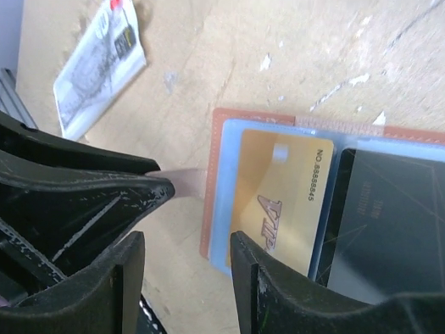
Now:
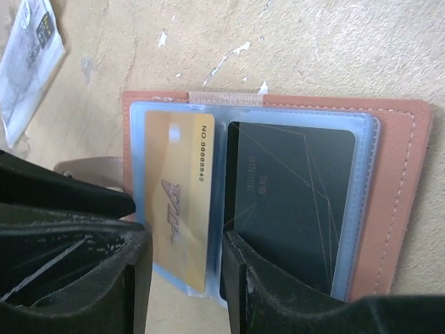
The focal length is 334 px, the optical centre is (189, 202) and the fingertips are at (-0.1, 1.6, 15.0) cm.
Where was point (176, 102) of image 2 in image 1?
[281, 124]
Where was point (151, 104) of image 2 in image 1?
[250, 123]
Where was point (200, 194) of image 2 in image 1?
[308, 213]
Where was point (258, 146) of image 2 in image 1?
[376, 173]
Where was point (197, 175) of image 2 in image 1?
[305, 195]
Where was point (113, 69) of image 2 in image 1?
[202, 85]
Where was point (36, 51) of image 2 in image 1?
[112, 60]
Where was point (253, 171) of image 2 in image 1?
[367, 196]
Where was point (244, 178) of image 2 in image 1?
[355, 201]
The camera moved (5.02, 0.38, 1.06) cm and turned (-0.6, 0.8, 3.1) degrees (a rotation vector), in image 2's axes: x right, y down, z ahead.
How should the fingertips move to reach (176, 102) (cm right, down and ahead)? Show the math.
Same point in image 1: (281, 124)
Lens distortion: small
Corrected for the turn = (281, 124) rotated by (0.6, -0.8, -3.1) degrees = (272, 116)
Parallax in x = 272 - 176 = 96 px
Pixels from centre = 272 - 189 = 83 px
Depth = (focal length * move right - pixels from centre * move ahead) / parallax = (334 * 5.02 - 83 * 1.06) / 96 = (1676.68 - 87.98) / 96 = 1588.7 / 96 = 16.5 cm
Right of the camera = (x - centre x) * depth / focal length = (176 - 189) * 16.5 / 334 = -0.6 cm
Down from the camera = (y - centre y) * depth / focal length = (102 - 202) * 16.5 / 334 = -4.9 cm
From the fingertips = (right, down, depth) - fingertips = (-0.6, -4.9, 16.5) - (-0.1, 1.6, 15.0) = (-0.5, -6.5, 1.5) cm
Between the fingers? no
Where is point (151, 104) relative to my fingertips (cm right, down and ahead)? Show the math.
Same point in image 1: (250, 123)
Lens distortion: small
Corrected for the turn = (250, 123) rotated by (0.6, -0.8, -3.1) degrees = (241, 116)
Parallax in x = 241 - 151 = 90 px
Pixels from centre = 241 - 189 = 52 px
Depth = (focal length * move right - pixels from centre * move ahead) / parallax = (334 * 5.02 - 52 * 1.06) / 90 = (1676.68 - 55.12) / 90 = 1621.56 / 90 = 18.0 cm
Right of the camera = (x - centre x) * depth / focal length = (151 - 189) * 18.0 / 334 = -2.0 cm
Down from the camera = (y - centre y) * depth / focal length = (104 - 202) * 18.0 / 334 = -5.3 cm
From the fingertips = (right, down, depth) - fingertips = (-2.0, -5.3, 18.0) - (-0.1, 1.6, 15.0) = (-1.9, -6.9, 3.0) cm
Between the fingers? no
